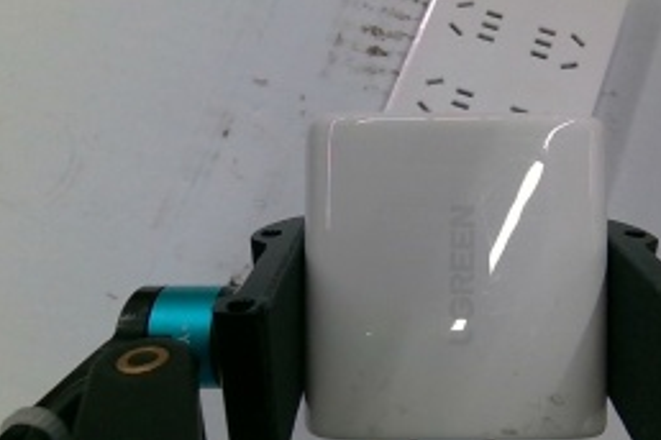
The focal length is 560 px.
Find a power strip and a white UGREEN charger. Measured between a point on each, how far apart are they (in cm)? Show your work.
Power strip: pixel (518, 29), depth ≈ 25.2 cm
White UGREEN charger: pixel (454, 200), depth ≈ 9.6 cm
Difference across the image ≈ 10.4 cm
Depth difference = 25.2 - 9.6 = 15.6 cm
Total distance = √(difference across the image² + depth difference²) = √(10.4² + 15.6²) = 18.7 cm
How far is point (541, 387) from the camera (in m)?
0.095
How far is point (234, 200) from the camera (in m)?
0.264
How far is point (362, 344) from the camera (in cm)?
9.6
